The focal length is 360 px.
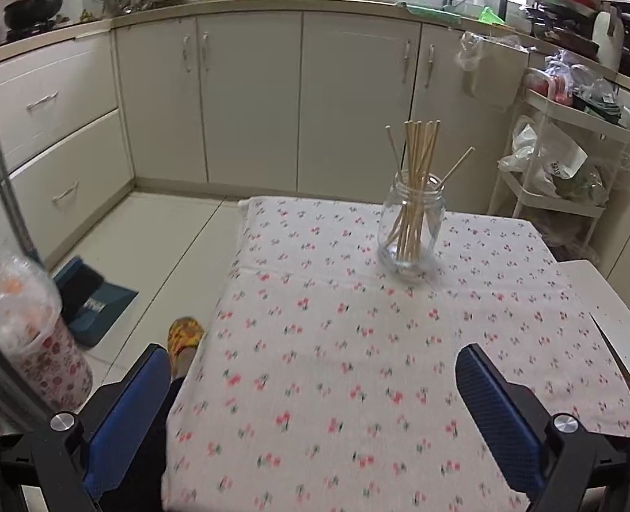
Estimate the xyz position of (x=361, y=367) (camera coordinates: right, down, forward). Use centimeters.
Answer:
(4.8, 11.6, 35.6)

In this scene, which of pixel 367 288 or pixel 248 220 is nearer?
pixel 367 288

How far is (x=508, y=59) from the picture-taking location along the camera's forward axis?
78.8 centimetres

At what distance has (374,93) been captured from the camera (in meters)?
1.07

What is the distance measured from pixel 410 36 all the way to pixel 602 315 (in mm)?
959

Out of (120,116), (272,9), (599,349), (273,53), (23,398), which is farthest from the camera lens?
(120,116)

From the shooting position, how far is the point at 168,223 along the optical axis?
4.236 feet

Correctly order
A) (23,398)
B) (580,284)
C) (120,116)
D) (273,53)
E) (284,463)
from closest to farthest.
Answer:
(284,463), (23,398), (580,284), (273,53), (120,116)

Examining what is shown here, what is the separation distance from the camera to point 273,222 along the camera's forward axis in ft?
1.82

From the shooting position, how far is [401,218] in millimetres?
446

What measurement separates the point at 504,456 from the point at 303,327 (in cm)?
32.9

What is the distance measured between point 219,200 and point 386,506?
134.7cm

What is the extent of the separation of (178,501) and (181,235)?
1114 millimetres

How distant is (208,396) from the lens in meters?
0.31

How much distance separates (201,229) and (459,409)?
113.9cm

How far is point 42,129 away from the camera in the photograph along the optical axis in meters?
0.83

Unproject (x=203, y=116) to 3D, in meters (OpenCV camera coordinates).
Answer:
(-0.417, -0.521, 1.214)

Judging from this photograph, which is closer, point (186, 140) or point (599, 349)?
point (599, 349)

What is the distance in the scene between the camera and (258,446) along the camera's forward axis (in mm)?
277

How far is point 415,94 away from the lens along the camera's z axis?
3.408ft

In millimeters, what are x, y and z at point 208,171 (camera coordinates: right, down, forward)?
(-432, -341, 1365)

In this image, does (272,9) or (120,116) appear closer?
(272,9)

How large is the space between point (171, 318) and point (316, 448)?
0.78 metres
